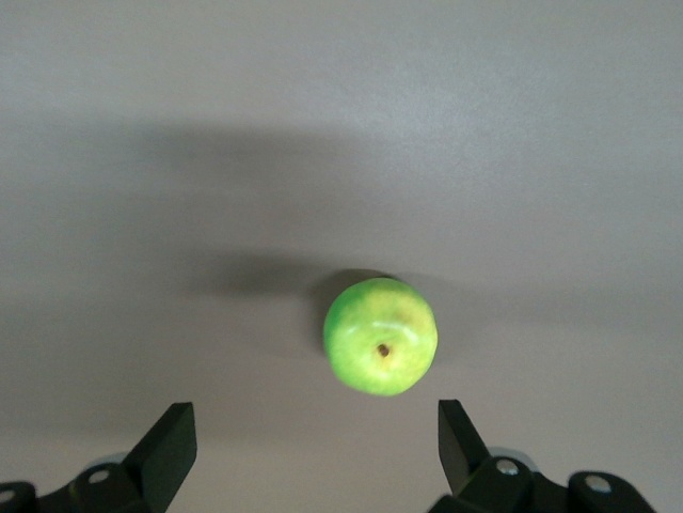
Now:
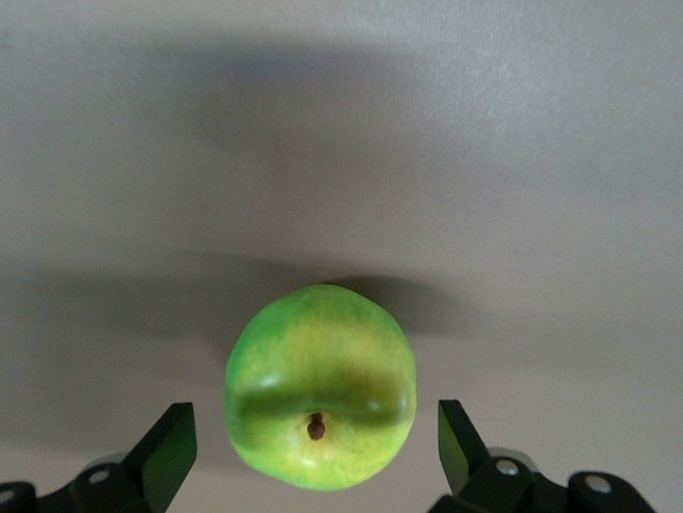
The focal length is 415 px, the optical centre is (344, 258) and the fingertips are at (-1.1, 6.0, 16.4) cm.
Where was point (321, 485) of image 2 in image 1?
[388, 387]
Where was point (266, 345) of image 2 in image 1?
[354, 305]
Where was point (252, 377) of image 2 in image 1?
[348, 322]
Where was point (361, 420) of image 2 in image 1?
[409, 343]
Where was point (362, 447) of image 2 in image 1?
[410, 358]
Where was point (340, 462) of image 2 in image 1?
[398, 369]
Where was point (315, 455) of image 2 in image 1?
[384, 367]
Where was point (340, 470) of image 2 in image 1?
[399, 375]
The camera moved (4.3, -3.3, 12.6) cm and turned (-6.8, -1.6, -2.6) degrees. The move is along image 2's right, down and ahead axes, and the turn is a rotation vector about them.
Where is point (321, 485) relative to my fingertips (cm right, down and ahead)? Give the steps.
In image 1: (388, 387)
Lens distortion: small
Without the rotation = (388, 387) rotated by (6.8, 1.6, 2.6) degrees = (394, 337)
Disparity in y = 337 − 485 = -148 px
Pixels from centre = 337 − 258 = 79 px
Depth = (focal length × move down − pixels from centre × move ahead) / disparity = (415 × (-3.3) − 79 × 12.6) / (-148) = (-1369.5 − 995.4) / (-148) = -2364.9 / (-148) = 16.0 cm
Right of the camera = (x − centre x) × depth / focal length = (321 − 344) × 16.0 / 415 = -0.9 cm
Down from the camera = (y − centre y) × depth / focal length = (485 − 258) × 16.0 / 415 = 8.8 cm
From the fingertips = (right, down, depth) − fingertips = (-0.9, 8.8, 16.0) − (-1.1, 6.0, 16.4) = (0.2, 2.8, -0.4) cm
If I closed now, would that point be between the fingertips? no
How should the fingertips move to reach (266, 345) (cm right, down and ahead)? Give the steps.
In image 1: (354, 305)
Lens distortion: small
Without the rotation = (354, 305) rotated by (6.8, 1.6, 2.6) degrees = (364, 256)
Disparity in x = 364 − 266 = 98 px
Pixels from centre = 364 − 344 = 20 px
Depth = (focal length × move right − pixels from centre × move ahead) / disparity = (415 × 4.3 − 20 × 12.6) / 98 = (1784.5 − 252) / 98 = 1532.5 / 98 = 15.6 cm
Right of the camera = (x − centre x) × depth / focal length = (266 − 344) × 15.6 / 415 = -2.9 cm
Down from the camera = (y − centre y) × depth / focal length = (345 − 258) × 15.6 / 415 = 3.3 cm
From the fingertips = (right, down, depth) − fingertips = (-2.9, 3.3, 15.6) − (-1.1, 6.0, 16.4) = (-1.8, -2.7, -0.8) cm
If I closed now, would that point be between the fingertips? no
